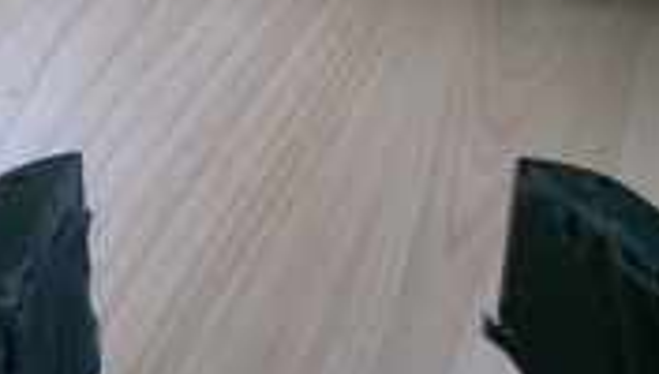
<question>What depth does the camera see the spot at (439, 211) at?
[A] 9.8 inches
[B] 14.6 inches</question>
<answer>A</answer>
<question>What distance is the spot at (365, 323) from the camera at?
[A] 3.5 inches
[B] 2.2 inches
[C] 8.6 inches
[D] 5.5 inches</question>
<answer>C</answer>
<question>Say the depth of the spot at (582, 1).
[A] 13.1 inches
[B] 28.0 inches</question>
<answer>A</answer>
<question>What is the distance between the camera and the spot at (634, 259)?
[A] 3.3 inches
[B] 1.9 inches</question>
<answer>A</answer>
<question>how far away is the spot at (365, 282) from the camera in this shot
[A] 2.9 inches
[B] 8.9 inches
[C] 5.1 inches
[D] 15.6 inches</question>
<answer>B</answer>
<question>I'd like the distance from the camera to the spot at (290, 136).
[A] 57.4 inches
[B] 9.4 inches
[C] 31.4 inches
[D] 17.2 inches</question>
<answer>B</answer>
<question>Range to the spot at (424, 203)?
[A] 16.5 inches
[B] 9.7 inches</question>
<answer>B</answer>
